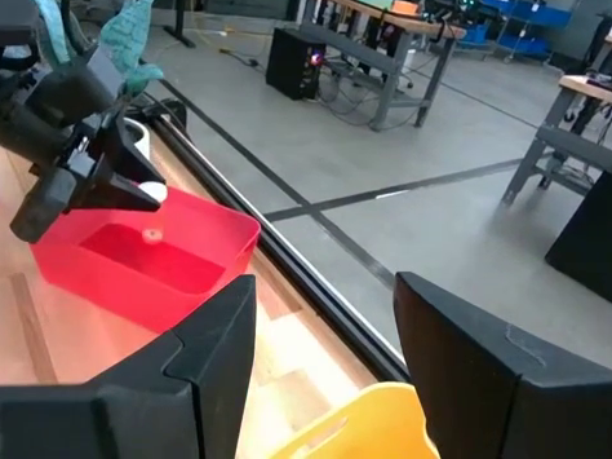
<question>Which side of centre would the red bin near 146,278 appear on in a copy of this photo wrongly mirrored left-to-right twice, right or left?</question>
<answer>left</answer>
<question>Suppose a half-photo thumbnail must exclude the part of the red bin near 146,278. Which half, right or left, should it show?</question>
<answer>right</answer>
